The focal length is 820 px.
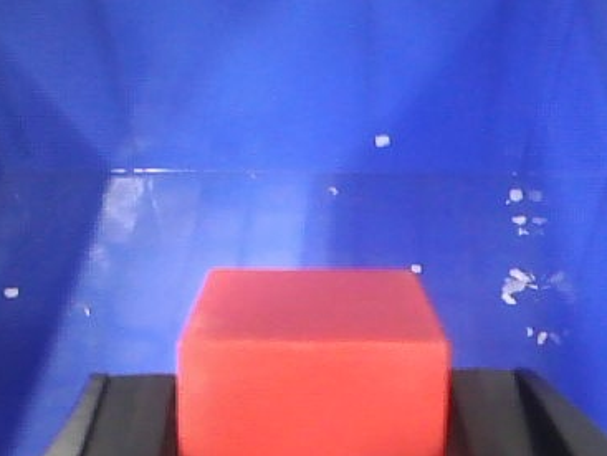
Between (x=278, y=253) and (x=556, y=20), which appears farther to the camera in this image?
(x=278, y=253)

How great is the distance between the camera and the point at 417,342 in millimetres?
105

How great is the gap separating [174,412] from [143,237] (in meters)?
0.367

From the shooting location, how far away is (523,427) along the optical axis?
0.333 ft

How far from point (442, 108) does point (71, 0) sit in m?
0.206

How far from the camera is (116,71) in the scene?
1.488 feet

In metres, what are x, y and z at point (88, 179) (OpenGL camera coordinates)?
(-0.131, 0.030, -0.502)

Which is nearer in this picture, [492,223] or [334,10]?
[334,10]

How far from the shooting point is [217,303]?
11.8 centimetres

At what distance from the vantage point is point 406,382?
106 mm

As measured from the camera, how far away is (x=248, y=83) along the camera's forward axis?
452mm

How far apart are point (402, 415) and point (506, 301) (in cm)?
32.5

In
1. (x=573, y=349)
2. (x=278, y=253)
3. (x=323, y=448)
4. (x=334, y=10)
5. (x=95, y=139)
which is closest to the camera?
(x=323, y=448)

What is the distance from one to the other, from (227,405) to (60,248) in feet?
1.242

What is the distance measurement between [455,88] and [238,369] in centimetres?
36.4

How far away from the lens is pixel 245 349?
10.5cm

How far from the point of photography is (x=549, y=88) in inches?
16.37

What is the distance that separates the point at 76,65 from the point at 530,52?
0.244 meters

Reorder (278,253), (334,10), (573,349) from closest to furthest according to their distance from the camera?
(573,349) < (334,10) < (278,253)

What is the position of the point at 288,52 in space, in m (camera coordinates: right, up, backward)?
(-0.008, 0.094, -0.437)

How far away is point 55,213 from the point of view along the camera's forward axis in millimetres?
482

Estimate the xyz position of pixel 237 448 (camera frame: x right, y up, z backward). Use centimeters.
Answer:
(-0.9, -2.9, -10.8)
